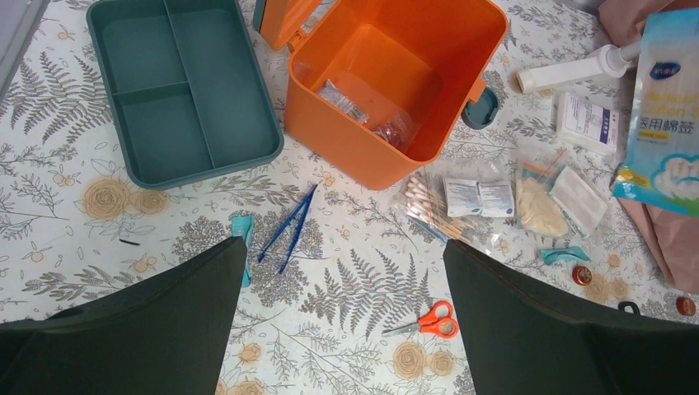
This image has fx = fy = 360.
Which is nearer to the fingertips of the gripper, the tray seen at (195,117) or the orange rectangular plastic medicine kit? the tray
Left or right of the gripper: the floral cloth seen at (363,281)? right
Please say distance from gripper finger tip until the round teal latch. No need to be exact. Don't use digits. twenty-seven centimetres
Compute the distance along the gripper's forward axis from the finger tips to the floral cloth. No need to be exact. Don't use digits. eleven centimetres
